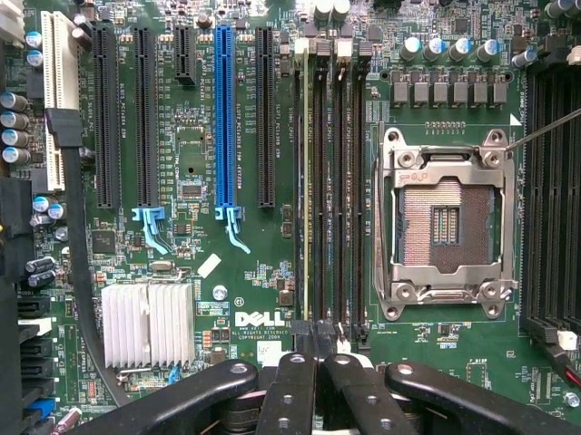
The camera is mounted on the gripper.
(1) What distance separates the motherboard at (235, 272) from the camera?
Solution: Approximately 19.3cm
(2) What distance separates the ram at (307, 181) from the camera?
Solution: Approximately 18.7cm
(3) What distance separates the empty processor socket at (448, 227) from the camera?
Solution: Approximately 19.2cm
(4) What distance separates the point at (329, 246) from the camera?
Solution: Approximately 19.1cm
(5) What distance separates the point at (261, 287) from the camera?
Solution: Approximately 19.4cm
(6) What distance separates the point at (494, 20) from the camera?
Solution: Approximately 19.0cm
